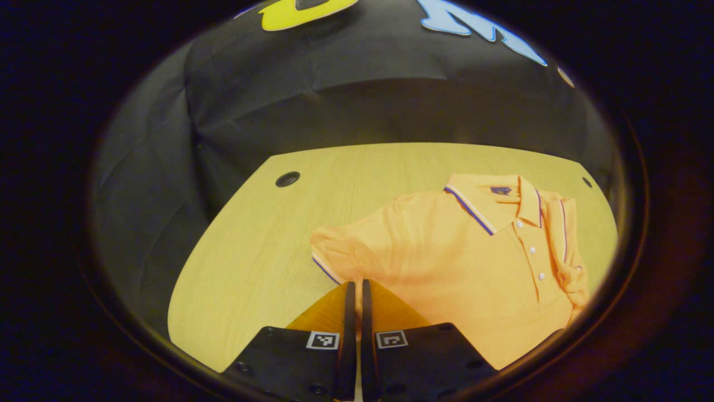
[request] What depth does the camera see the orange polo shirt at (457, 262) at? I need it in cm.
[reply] roughly 15.9 cm
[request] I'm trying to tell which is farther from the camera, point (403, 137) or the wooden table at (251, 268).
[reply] point (403, 137)
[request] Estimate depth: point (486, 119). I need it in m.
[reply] roughly 0.314 m
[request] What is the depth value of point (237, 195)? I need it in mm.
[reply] roughly 351 mm
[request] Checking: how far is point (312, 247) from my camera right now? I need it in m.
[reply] roughly 0.174 m
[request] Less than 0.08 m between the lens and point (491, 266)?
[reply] no
